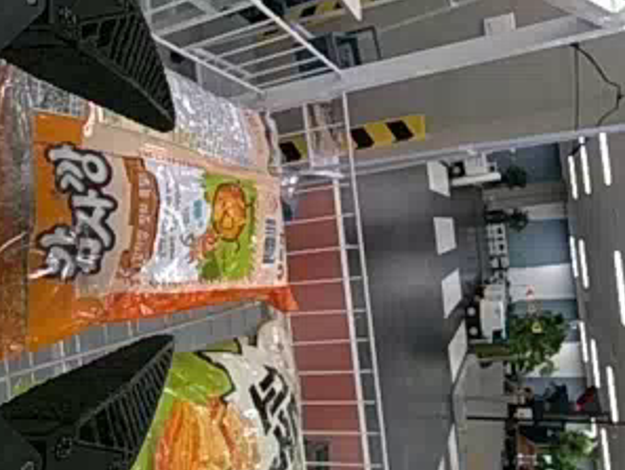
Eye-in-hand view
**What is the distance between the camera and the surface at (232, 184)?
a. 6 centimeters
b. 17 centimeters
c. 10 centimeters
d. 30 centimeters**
d. 30 centimeters

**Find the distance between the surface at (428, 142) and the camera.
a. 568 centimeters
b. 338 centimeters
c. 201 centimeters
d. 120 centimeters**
c. 201 centimeters

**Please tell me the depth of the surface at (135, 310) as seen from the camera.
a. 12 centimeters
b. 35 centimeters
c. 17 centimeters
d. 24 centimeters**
d. 24 centimeters

